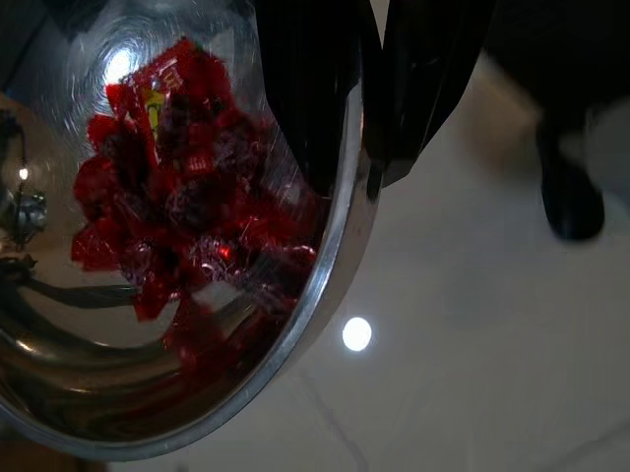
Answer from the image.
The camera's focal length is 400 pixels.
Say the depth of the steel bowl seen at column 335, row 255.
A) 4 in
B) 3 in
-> B) 3 in
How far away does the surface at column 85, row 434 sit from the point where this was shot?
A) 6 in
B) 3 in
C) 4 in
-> C) 4 in
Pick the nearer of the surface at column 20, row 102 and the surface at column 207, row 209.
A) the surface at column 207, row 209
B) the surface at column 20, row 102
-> A) the surface at column 207, row 209
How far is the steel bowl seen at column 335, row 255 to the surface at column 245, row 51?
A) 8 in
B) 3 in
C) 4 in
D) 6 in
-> C) 4 in
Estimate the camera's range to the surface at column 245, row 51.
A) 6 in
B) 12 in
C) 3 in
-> A) 6 in
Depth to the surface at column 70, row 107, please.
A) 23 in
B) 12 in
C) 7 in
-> C) 7 in
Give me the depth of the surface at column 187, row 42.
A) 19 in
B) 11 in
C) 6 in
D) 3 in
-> C) 6 in
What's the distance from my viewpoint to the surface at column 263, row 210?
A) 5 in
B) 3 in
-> A) 5 in
